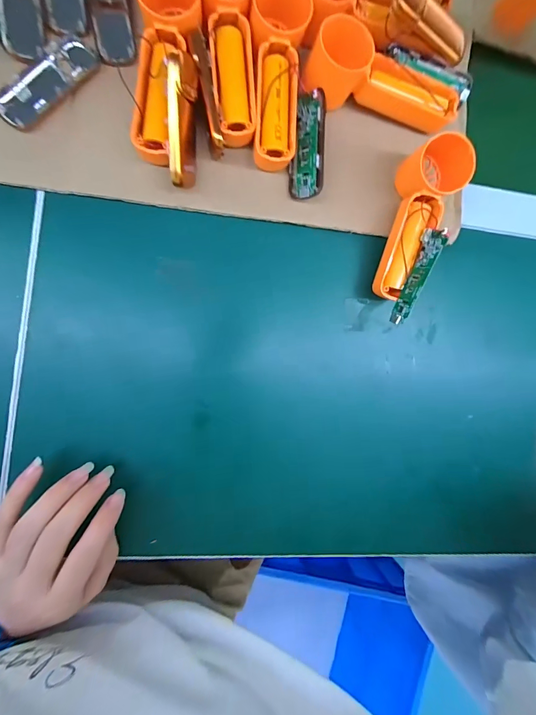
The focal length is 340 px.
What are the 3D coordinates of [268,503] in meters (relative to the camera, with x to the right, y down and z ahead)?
(0.001, 0.179, 0.446)

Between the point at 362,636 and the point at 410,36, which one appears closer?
the point at 410,36

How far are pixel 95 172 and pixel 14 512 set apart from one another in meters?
0.25

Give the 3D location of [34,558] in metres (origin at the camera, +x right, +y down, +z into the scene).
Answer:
(-0.141, 0.119, 0.218)

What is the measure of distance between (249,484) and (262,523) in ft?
0.16

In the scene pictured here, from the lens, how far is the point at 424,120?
26.1cm

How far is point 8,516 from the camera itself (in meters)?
0.22

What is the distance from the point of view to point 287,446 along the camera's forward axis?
1.551ft

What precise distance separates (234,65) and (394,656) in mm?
1090

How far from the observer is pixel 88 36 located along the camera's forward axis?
230mm

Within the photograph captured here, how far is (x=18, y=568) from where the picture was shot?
8.61 inches

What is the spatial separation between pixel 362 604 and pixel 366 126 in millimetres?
1046

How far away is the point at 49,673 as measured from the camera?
0.703ft

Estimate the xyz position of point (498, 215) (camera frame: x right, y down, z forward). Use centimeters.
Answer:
(21.6, -13.5, 30.1)

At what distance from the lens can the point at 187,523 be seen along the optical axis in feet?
1.25

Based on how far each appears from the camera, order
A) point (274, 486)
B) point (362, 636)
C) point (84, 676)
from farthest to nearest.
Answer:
point (362, 636) → point (274, 486) → point (84, 676)

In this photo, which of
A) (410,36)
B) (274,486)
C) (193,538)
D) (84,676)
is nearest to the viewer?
(84,676)

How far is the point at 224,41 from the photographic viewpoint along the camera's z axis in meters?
0.23

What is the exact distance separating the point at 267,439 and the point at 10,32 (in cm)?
45.7

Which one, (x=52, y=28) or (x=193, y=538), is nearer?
(x=52, y=28)

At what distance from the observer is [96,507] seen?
23.7 cm

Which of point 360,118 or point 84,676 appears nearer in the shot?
point 84,676

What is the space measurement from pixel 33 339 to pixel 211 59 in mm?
245
